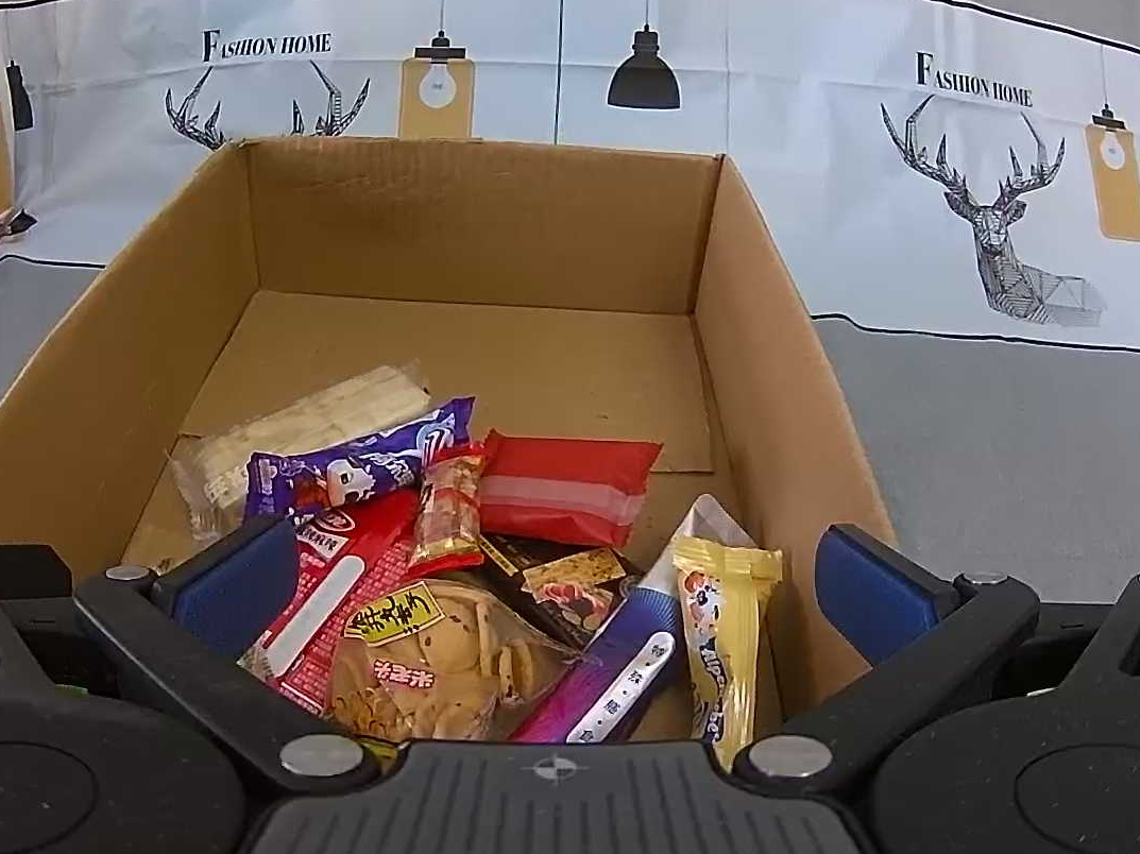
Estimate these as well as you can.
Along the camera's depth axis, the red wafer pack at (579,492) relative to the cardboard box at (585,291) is closer.
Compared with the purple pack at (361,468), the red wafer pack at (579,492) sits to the right in the photo.
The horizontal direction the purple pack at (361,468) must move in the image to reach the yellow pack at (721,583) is right.
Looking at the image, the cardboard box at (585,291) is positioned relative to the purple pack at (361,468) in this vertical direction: up.
